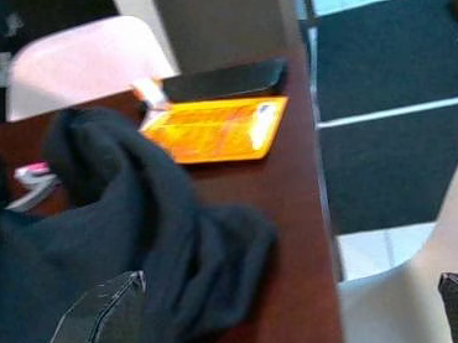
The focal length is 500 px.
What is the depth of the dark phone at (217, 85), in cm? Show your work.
Physical size ≈ 14.7 cm
Opposite edges: (164, 95), (285, 73)
Size in the image = sqrt((285 - 164)^2 + (95 - 73)^2) = 123 px
Distance from the camera = focal length * physical size / size in the image = 500 * 14.7 / 123 = 59.8 cm
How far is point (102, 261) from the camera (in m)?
0.265
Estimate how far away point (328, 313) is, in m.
0.281
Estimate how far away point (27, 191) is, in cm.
51.2
